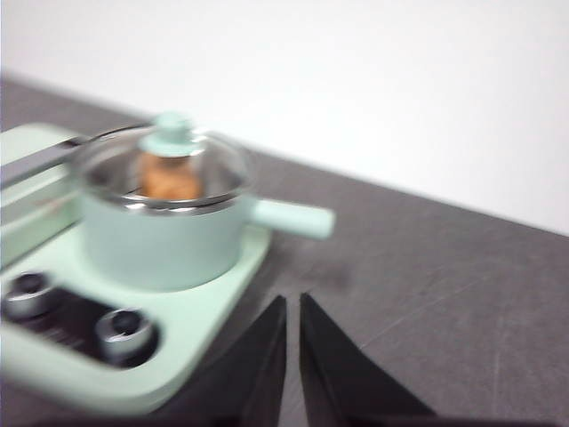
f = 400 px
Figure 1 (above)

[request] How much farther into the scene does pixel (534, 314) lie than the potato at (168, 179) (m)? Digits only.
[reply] 0.140
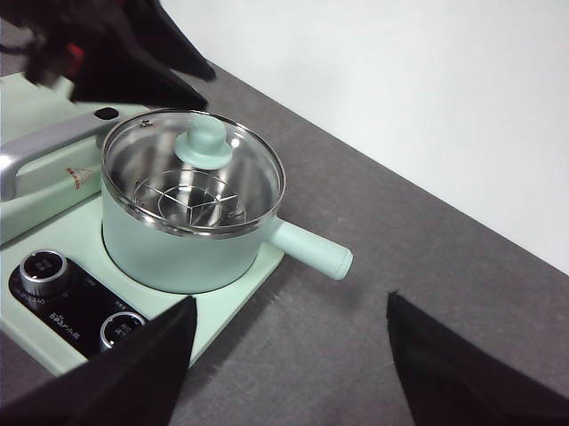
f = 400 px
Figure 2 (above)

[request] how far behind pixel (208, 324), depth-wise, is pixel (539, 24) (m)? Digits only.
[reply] 0.173
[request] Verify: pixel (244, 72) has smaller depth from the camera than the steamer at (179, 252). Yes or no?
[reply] No.
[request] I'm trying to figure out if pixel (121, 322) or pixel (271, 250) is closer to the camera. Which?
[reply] pixel (121, 322)
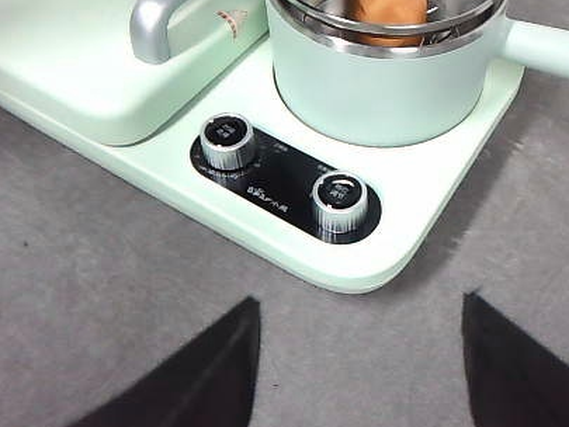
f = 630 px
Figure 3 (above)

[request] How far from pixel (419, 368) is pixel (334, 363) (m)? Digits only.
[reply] 0.051
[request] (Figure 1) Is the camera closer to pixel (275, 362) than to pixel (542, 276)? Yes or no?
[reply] Yes.
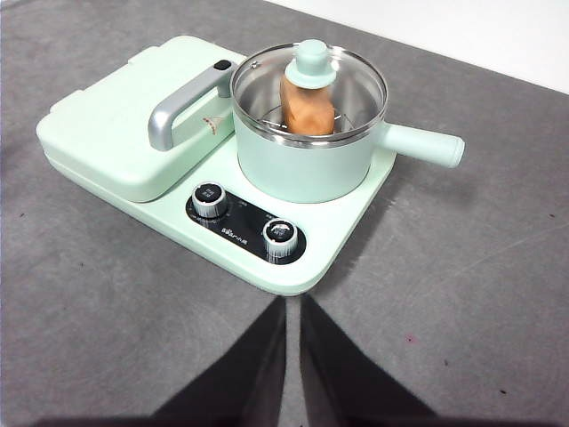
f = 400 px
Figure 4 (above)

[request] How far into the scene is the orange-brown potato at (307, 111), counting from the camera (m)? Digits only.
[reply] 0.400
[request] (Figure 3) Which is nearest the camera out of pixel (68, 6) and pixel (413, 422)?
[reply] pixel (413, 422)
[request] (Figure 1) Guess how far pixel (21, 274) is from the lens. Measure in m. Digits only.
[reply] 0.314
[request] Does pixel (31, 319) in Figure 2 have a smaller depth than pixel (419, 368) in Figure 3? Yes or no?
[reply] Yes.
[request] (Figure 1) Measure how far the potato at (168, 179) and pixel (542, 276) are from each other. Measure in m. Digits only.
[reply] 0.535
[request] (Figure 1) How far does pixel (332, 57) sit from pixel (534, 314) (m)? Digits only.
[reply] 0.491
